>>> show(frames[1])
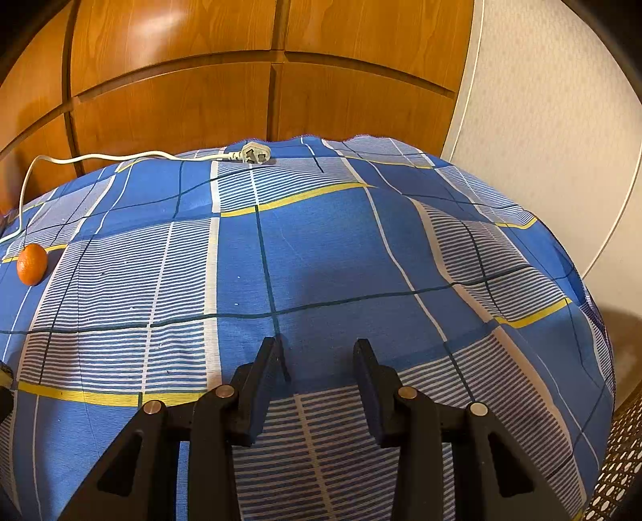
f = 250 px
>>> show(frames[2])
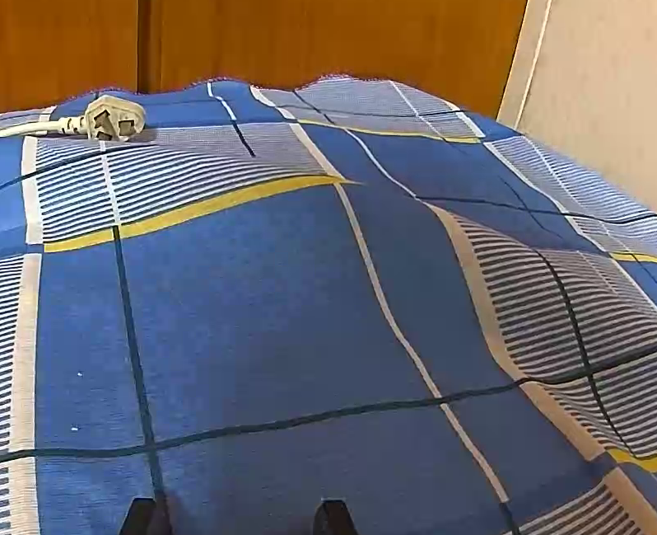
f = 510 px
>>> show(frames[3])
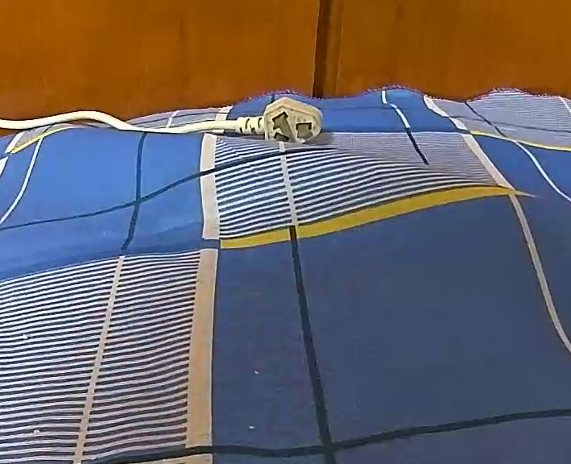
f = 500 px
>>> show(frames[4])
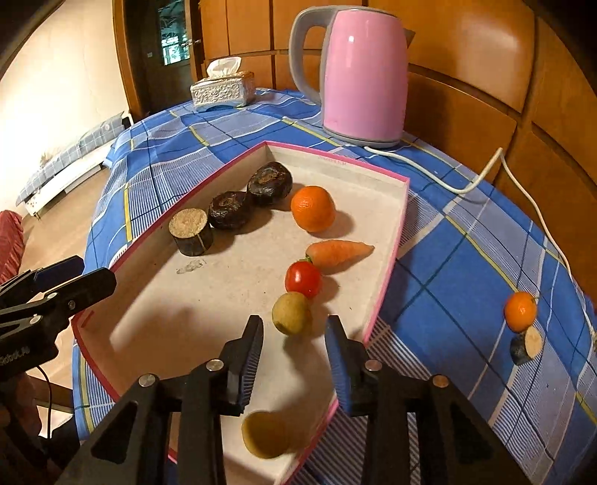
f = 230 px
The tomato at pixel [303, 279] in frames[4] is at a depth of 6 in.
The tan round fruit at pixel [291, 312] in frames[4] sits 5 in from the camera.
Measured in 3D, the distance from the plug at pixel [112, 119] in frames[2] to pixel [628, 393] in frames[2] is 12 in.
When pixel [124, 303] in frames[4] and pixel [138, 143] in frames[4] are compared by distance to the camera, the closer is pixel [124, 303] in frames[4].
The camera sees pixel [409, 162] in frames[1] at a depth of 14 in.
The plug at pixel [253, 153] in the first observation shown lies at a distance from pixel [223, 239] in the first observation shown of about 6 in.
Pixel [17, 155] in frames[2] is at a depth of 8 in.
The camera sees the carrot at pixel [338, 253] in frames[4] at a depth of 6 in.
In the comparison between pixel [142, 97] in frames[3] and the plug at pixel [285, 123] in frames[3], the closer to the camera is the plug at pixel [285, 123] in frames[3].
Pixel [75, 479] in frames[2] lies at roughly 4 in from the camera.
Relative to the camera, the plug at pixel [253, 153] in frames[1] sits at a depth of 10 in.
